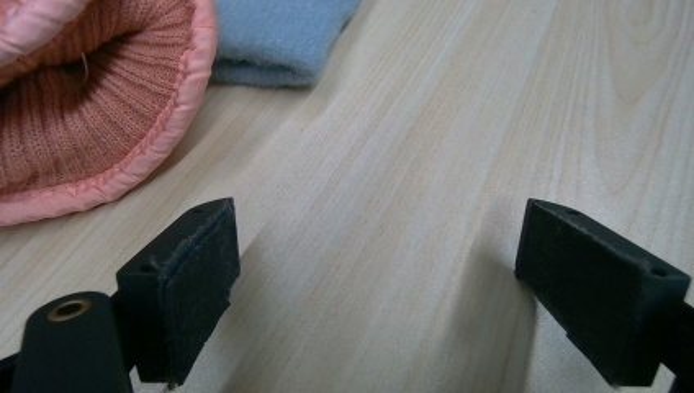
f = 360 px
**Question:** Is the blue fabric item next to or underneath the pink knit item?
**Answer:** Next

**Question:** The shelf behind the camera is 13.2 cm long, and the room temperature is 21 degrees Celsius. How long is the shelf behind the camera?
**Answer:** The shelf behind the camera is 13.2 cm long.

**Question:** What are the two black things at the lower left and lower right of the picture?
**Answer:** The gripper's fingers

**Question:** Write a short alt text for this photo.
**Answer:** Robot gripper above a table with knit items

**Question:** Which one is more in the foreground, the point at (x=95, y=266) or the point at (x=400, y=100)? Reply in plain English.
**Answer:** The point at (x=95, y=266) is nearer.

